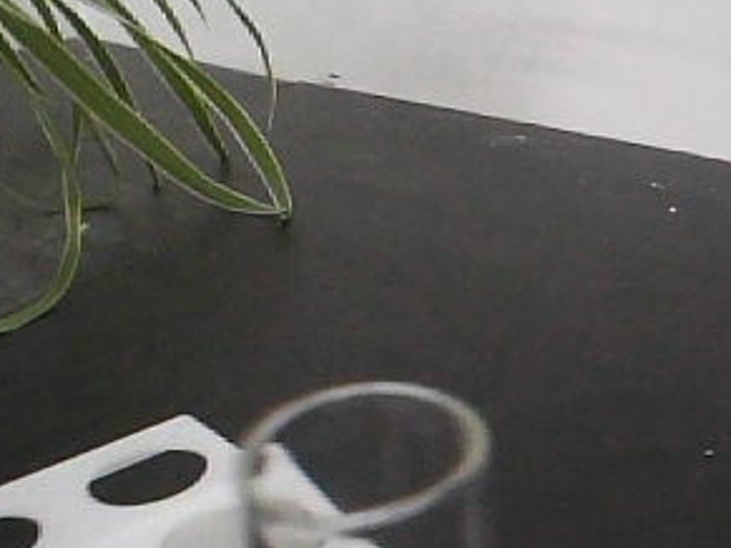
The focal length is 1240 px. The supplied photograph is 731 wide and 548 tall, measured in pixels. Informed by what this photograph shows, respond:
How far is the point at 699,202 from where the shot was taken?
0.643 meters

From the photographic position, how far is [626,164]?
0.711m

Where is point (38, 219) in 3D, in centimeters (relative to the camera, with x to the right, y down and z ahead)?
(-17.7, -2.9, 71.6)

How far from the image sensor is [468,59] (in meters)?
0.833

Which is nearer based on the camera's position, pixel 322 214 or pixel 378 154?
pixel 322 214

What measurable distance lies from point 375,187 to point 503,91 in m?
0.148

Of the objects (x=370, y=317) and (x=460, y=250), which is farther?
(x=460, y=250)

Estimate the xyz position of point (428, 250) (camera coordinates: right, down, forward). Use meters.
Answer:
(0.031, -0.012, 0.621)

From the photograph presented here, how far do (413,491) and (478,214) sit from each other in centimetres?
56.8

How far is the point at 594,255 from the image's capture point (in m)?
0.591

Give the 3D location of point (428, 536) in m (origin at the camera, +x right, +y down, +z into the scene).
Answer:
(0.004, 0.019, 0.087)

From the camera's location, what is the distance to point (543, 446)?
431mm

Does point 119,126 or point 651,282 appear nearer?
point 651,282

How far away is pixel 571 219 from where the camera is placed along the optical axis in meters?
0.640

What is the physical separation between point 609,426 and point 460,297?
0.450 ft

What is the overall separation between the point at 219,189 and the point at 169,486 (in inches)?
12.10

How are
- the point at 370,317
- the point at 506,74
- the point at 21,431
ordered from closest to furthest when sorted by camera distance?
the point at 21,431 < the point at 370,317 < the point at 506,74

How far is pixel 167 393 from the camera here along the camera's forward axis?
505mm

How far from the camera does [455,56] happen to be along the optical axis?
841mm

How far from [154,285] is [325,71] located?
37.6 centimetres

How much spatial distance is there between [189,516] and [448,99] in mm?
648

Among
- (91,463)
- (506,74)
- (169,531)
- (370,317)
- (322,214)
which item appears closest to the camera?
(169,531)

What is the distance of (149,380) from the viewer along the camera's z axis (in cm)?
51.6
